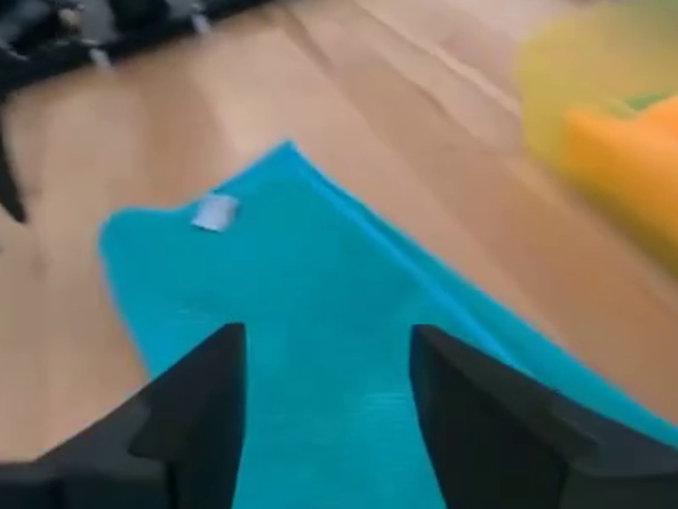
- lateral correction for the yellow bin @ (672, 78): Right
- the teal-blue microfiber towel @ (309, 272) fingertip range: 7.4 in
- gripper approach distance the yellow bin: 9.9 in
